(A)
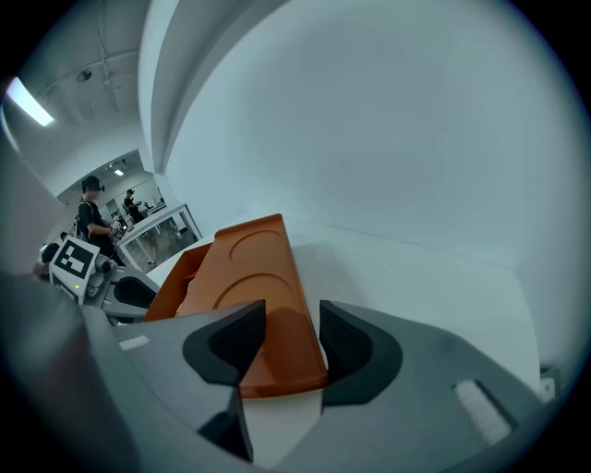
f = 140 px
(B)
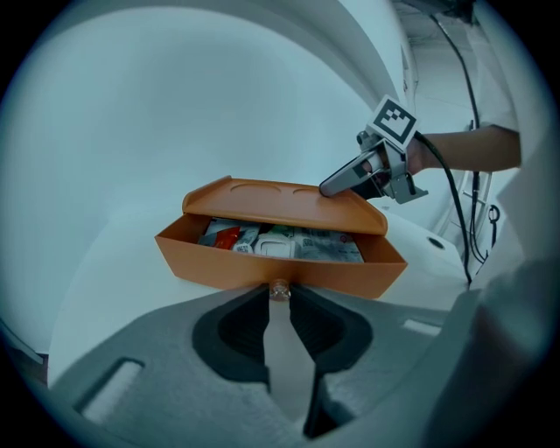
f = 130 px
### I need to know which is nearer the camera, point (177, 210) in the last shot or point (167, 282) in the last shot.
point (167, 282) in the last shot

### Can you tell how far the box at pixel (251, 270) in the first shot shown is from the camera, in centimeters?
~13.8 cm

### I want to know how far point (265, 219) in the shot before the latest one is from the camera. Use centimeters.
~20.8 cm

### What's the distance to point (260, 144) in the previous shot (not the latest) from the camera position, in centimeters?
~34.1 cm

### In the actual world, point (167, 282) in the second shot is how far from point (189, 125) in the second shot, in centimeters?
~34.1 cm

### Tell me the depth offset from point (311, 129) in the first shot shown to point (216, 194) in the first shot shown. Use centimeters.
~44.8 cm

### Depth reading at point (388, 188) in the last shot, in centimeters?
~18.4 cm

